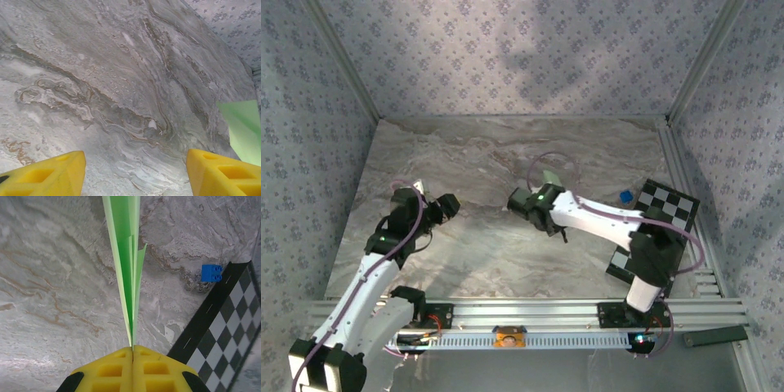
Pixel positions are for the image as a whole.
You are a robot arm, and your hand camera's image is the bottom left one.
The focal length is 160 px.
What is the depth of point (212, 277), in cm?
29.1
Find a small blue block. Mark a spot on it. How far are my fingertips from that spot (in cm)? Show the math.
Where the fingertips would meet: pixel (132, 354), depth ≈ 9.3 cm
Small blue block: pixel (211, 273), depth ≈ 29.2 cm
Ahead = object depth - fingertip depth = 29.2 - 9.3 = 19.9 cm
Right of the fingertips ≈ 14.8 cm
Down from the fingertips ≈ -7.4 cm
Total distance = √(ahead² + right² + down²) = √(19.9² + 14.8² + (-7.4)²) = 25.9 cm
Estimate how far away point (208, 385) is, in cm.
28.8
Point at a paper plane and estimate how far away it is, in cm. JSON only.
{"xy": [124, 257], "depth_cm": 8.9}
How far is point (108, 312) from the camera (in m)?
0.210
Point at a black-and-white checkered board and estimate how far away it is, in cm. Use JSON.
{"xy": [228, 330], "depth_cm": 30.5}
